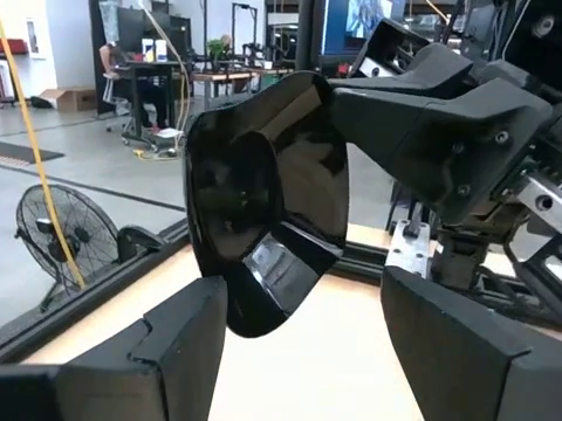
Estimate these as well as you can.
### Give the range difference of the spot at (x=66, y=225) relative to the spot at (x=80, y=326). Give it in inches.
The additional distance from the camera to the spot at (x=66, y=225), beyond the spot at (x=80, y=326), is 45.2 inches.

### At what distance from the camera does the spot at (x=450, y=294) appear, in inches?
The range from the camera to the spot at (x=450, y=294) is 3.3 inches.

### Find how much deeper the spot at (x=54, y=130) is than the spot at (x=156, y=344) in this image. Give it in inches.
The difference in camera distance, the spot at (x=54, y=130) minus the spot at (x=156, y=344), is 195.1 inches.

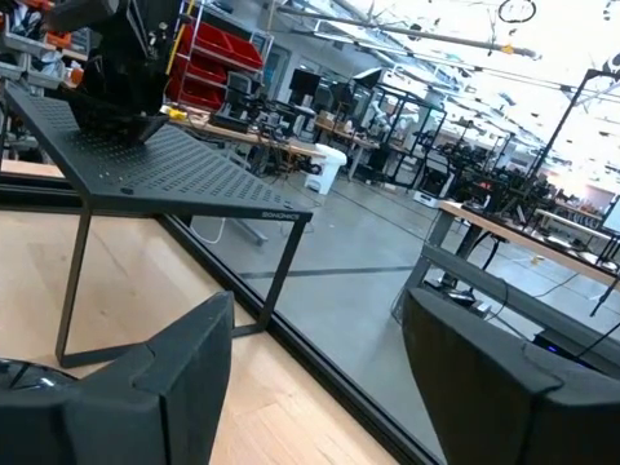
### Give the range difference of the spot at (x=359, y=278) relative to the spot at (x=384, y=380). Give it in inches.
The additional distance from the camera to the spot at (x=359, y=278), beyond the spot at (x=384, y=380), is 47.6 inches.

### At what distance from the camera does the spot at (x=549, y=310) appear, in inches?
The range from the camera to the spot at (x=549, y=310) is 87.7 inches.

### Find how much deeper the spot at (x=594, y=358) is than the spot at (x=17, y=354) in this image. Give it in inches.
The difference in camera distance, the spot at (x=594, y=358) minus the spot at (x=17, y=354), is 67.6 inches.

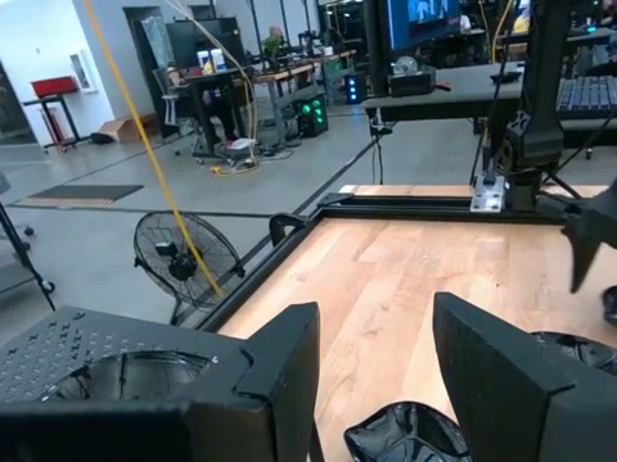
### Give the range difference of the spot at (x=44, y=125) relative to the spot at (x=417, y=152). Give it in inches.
The additional distance from the camera to the spot at (x=44, y=125), beyond the spot at (x=417, y=152), is 97.2 inches.

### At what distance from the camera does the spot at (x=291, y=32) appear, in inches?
The range from the camera to the spot at (x=291, y=32) is 218.3 inches.

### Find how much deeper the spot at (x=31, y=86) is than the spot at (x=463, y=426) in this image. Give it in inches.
The difference in camera distance, the spot at (x=31, y=86) minus the spot at (x=463, y=426), is 237.7 inches.

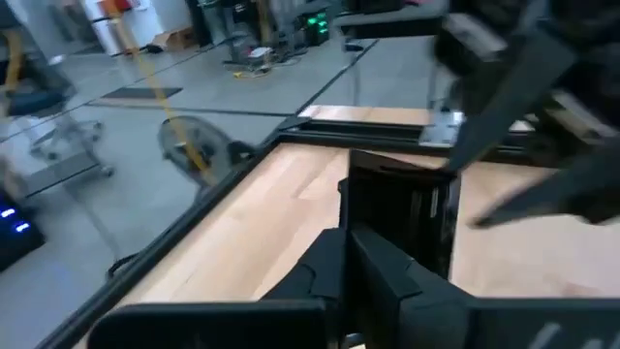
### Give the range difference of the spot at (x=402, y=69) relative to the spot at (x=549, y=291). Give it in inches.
The additional distance from the camera to the spot at (x=402, y=69), beyond the spot at (x=549, y=291), is 116.6 inches.

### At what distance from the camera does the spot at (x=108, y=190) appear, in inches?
The range from the camera to the spot at (x=108, y=190) is 91.2 inches.

